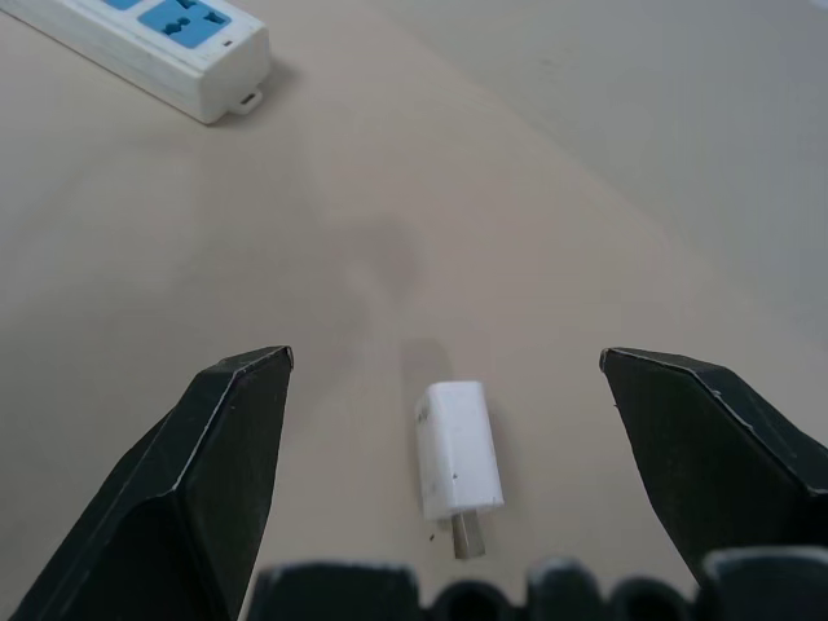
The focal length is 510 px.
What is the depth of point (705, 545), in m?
0.07
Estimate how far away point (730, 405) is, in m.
0.07
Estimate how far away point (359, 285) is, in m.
0.25
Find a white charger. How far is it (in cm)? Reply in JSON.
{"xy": [456, 446], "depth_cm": 17.6}
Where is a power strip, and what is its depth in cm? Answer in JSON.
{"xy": [194, 52], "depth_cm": 24.9}
